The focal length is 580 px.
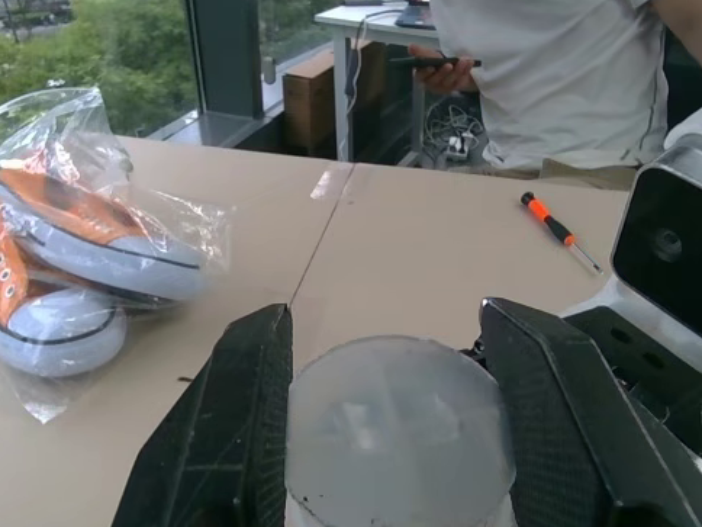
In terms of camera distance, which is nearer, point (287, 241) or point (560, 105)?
point (287, 241)

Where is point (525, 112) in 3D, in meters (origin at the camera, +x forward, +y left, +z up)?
(1.027, -0.306, 0.265)

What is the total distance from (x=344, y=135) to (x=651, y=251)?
3.934 ft

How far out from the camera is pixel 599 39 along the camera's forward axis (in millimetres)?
944

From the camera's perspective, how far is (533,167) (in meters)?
1.044

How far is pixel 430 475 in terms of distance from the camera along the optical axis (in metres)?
0.087

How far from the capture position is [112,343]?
0.354 meters

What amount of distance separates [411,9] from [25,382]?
3.840 ft

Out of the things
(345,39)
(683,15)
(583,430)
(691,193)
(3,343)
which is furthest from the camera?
(345,39)

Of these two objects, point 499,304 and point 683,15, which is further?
point 683,15

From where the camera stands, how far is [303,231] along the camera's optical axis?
50.9cm

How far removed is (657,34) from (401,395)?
1.077m

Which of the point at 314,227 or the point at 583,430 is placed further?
the point at 314,227

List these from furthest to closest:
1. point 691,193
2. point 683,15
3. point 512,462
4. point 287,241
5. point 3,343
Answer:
point 683,15 > point 287,241 > point 3,343 > point 691,193 > point 512,462

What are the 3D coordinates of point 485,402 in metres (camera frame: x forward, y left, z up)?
(0.098, -0.023, -0.024)

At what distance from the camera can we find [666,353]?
0.147 metres

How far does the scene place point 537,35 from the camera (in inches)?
37.70

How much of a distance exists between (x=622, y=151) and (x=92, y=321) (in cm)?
95.2

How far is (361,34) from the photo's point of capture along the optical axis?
3.921 feet

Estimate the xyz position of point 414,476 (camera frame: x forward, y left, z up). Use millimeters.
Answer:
(88, -10, -33)

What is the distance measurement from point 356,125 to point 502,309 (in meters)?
1.293

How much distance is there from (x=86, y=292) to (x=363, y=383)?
295 millimetres

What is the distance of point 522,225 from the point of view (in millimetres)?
524
